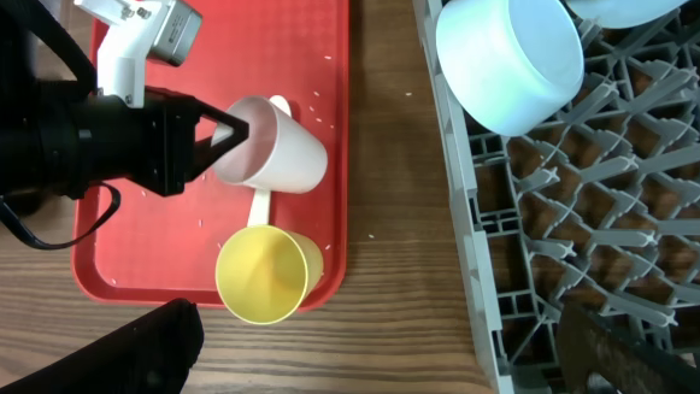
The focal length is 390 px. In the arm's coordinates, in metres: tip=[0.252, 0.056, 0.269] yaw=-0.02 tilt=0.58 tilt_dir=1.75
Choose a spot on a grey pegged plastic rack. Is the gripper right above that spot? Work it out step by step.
Grey pegged plastic rack: pixel (607, 195)
Going straight down, the gripper lands at: (414, 254)
Offset right in the image ≈ 0.171 m
Offset up in the image ≈ 0.053 m
Image right, in the arm's axes = (cos(yaw), sin(yaw)) = (cos(-0.02), sin(-0.02)) = (1.000, -0.020)
Image up, in the arm's axes = (-sin(yaw), cos(yaw)) = (0.020, 1.000)
Move = offset right × image right + offset up × image up = 0.171 × (1.000, -0.020) + 0.053 × (0.020, 1.000) = (0.172, 0.050) m
Target = tip + move = (0.252, 0.056) + (0.172, 0.050) = (0.424, 0.106) m
Length of the move = √(0.172² + 0.050²) = 0.179 m
Lined up (within 0.02 m)? 0.179 ≥ 0.02, so no
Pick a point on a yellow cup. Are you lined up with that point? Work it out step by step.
Yellow cup: pixel (270, 259)
Going straight down, the gripper lands at: (414, 254)
Offset right in the image ≈ -0.138 m
Offset up in the image ≈ -0.007 m
Image right, in the arm's axes = (cos(yaw), sin(yaw)) = (cos(-0.02), sin(-0.02)) = (1.000, -0.020)
Image up, in the arm's axes = (-sin(yaw), cos(yaw)) = (0.020, 1.000)
Move = offset right × image right + offset up × image up = -0.138 × (1.000, -0.020) + (-0.007) × (0.020, 1.000) = (-0.138, -0.004) m
Target = tip + move = (0.252, 0.056) + (-0.138, -0.004) = (0.114, 0.052) m
Length of the move = √((-0.138)² + (-0.004)²) = 0.138 m
Lined up (within 0.02 m)? 0.138 ≥ 0.02, so no
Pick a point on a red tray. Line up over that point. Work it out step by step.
Red tray: pixel (270, 51)
Going straight down, the gripper lands at: (414, 254)
Offset right in the image ≈ -0.151 m
Offset up in the image ≈ 0.211 m
Image right, in the arm's axes = (cos(yaw), sin(yaw)) = (cos(-0.02), sin(-0.02)) = (1.000, -0.020)
Image up, in the arm's axes = (-sin(yaw), cos(yaw)) = (0.020, 1.000)
Move = offset right × image right + offset up × image up = -0.151 × (1.000, -0.020) + 0.211 × (0.020, 1.000) = (-0.147, 0.214) m
Target = tip + move = (0.252, 0.056) + (-0.147, 0.214) = (0.105, 0.270) m
Length of the move = √((-0.147)² + 0.214²) = 0.260 m
Lined up before the move (within 0.02 m)? 0.260 ≥ 0.02, so no
